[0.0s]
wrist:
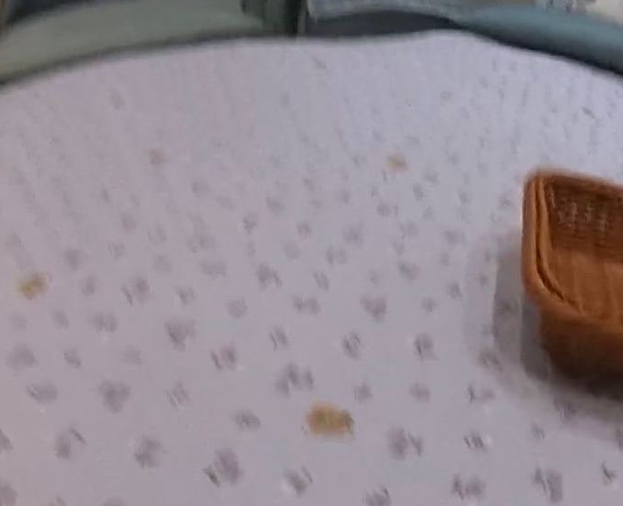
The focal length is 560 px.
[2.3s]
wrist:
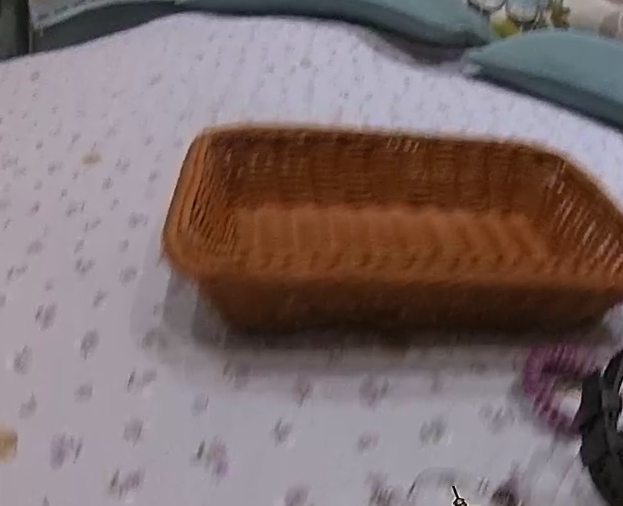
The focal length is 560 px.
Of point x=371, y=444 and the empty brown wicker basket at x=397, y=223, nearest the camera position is point x=371, y=444.
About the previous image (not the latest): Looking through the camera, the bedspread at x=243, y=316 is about 312 mm away.
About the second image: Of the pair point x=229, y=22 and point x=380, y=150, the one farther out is point x=229, y=22.
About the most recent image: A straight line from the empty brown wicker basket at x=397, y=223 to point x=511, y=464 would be 205 mm long.
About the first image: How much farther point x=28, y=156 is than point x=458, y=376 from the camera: 257 mm.
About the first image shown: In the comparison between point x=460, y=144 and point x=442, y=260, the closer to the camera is point x=442, y=260.
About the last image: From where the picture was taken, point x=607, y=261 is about 338 mm away.
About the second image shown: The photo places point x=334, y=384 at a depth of 270 mm.
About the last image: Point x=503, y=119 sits 706 mm from the camera.
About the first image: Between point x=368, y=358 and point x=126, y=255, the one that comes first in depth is point x=368, y=358.
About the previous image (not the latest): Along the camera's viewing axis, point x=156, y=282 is 339 mm out.
